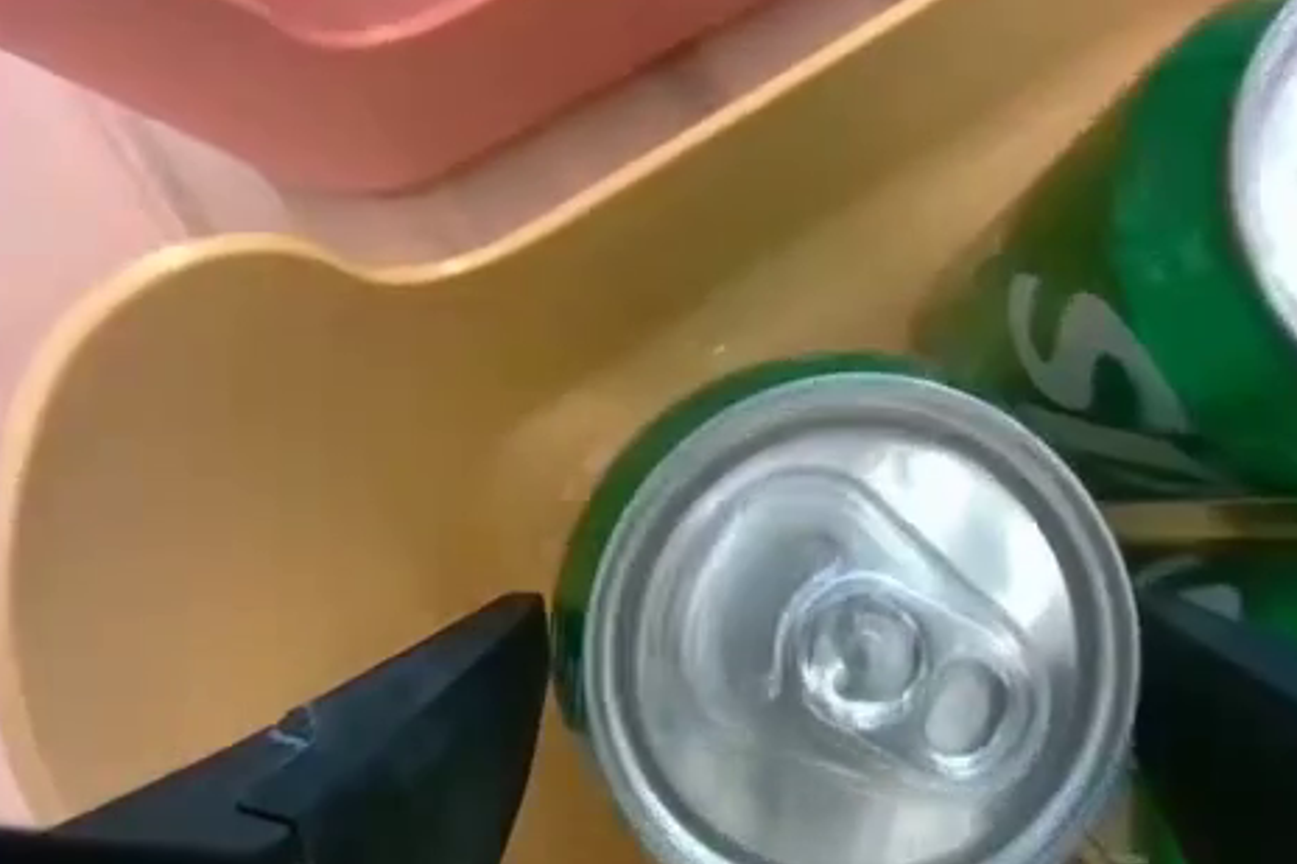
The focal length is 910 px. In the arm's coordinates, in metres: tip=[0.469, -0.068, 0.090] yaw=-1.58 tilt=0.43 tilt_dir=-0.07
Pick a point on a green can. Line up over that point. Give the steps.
Green can: pixel (837, 644)
Going straight down, the gripper lands at: (851, 641)
Offset right in the image ~ -0.004 m
Offset up in the image ~ 0.003 m
Image right, in the arm's axes = (cos(yaw), sin(yaw)) = (cos(-1.58), sin(-1.58)) = (-0.009, -1.000)
Image up, in the arm's axes = (-sin(yaw), cos(yaw)) = (1.000, -0.009)
Move = offset right * image right + offset up * image up = -0.004 * (-0.009, -1.000) + 0.003 * (1.000, -0.009) = (0.003, 0.004) m
Target = tip + move = (0.469, -0.068) + (0.003, 0.004) = (0.472, -0.064) m
Distance to move = sqrt(0.003**2 + 0.004**2) = 0.005 m
Lined up to begin with (within 0.02 m)? 0.005 < 0.02, so yes
